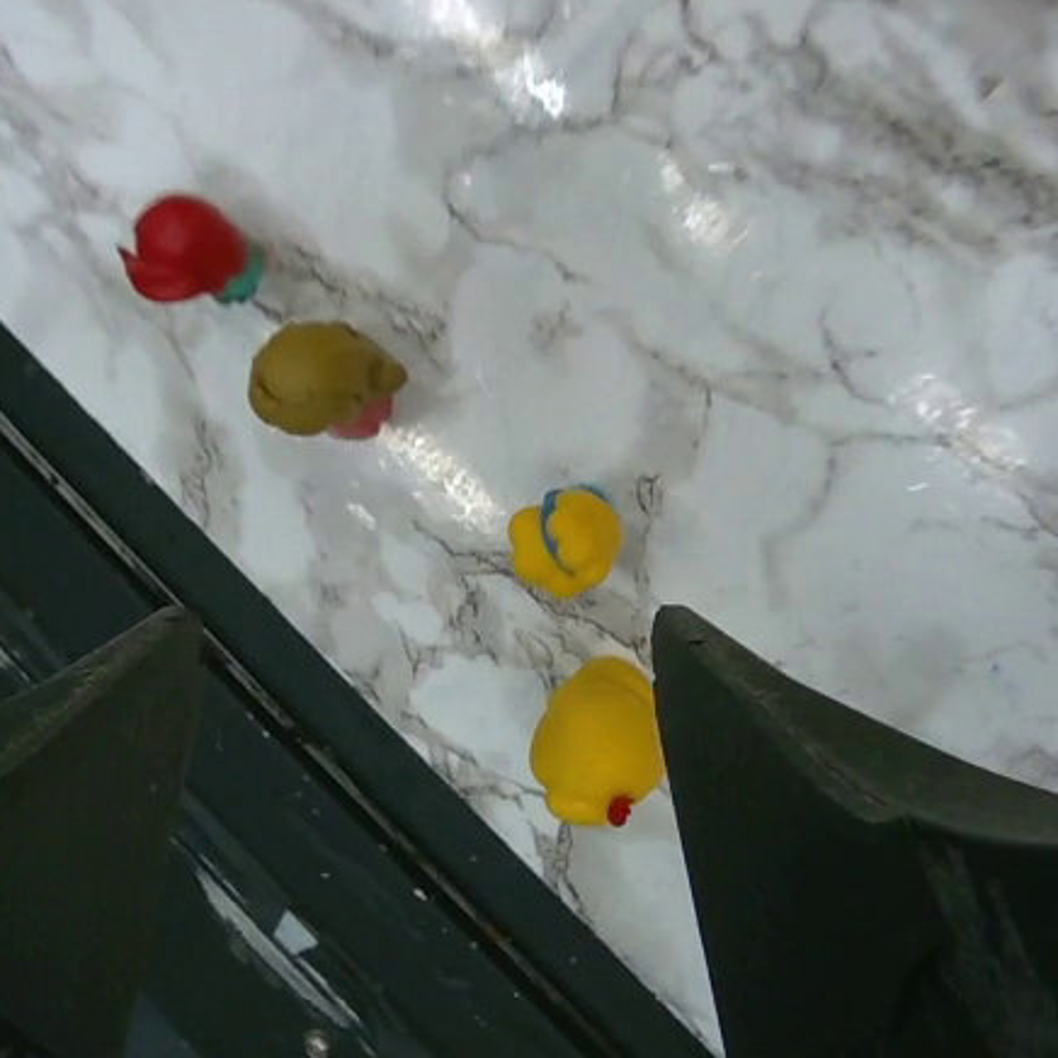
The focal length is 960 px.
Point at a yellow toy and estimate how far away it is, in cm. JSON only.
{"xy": [598, 763], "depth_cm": 26.8}
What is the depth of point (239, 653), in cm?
36.1
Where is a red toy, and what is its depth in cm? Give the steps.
Location: (190, 253)
Edge pixels: (191, 197), (191, 297)
Span in pixels = 297 − 197 = 100 px
Physical span ≈ 3.1 cm
Depth = focal length × physical span ÷ span in pixels = 960 × 3.1 ÷ 100 = 29.8 cm
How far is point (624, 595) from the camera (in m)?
0.314
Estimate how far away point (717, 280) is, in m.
0.296
